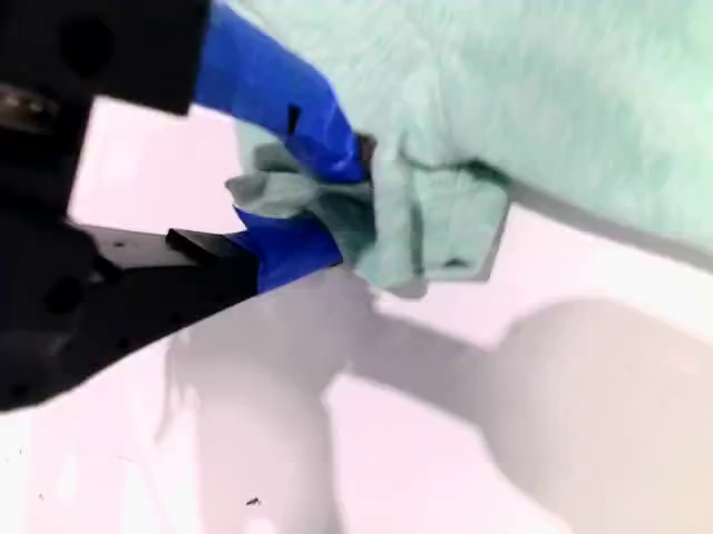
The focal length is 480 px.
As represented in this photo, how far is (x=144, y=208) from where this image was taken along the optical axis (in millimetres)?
124

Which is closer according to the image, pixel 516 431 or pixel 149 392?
pixel 516 431

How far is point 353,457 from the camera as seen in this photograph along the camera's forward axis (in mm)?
87

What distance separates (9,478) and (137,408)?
0.261ft

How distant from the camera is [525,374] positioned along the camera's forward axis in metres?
0.07

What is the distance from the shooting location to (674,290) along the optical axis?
6.0 cm

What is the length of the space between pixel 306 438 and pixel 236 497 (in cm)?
2.7

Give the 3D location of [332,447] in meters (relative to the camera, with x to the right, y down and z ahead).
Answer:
(-0.009, 0.039, 0.090)

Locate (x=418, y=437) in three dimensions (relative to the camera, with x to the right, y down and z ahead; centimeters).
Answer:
(0.6, 3.3, 8.0)

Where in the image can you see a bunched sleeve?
[430, 228]

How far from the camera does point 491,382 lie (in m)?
0.07

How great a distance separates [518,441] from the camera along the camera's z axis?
0.231ft

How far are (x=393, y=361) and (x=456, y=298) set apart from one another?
17 mm

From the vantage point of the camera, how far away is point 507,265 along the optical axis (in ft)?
0.24

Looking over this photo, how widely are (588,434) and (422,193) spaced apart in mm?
48

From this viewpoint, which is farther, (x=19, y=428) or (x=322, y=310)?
(x=19, y=428)

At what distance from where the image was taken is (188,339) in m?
0.12
